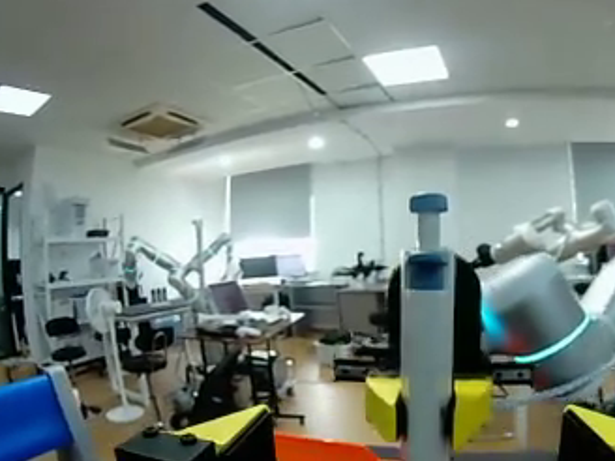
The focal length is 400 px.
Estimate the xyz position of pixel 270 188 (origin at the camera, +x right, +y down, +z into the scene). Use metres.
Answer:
(-0.593, -0.664, 6.300)

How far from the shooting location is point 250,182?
21.341ft

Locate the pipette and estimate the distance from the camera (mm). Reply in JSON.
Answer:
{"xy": [430, 330], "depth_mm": 152}

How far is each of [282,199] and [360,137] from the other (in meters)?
1.90

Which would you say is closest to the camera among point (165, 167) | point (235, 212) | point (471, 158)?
point (471, 158)

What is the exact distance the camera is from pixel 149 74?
2925mm

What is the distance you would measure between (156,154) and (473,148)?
13.944 ft

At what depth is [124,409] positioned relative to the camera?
2.74 meters

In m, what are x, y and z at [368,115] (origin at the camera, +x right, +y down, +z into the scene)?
(0.581, -1.188, 3.946)

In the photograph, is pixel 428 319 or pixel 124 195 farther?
pixel 124 195

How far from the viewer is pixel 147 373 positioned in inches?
90.90

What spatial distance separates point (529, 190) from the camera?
176.41 inches

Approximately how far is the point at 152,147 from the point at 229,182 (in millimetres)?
1958

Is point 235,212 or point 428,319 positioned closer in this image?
point 428,319

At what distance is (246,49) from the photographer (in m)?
2.72

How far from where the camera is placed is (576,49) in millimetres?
2269

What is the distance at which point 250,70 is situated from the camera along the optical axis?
121.10 inches

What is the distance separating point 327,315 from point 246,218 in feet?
6.96
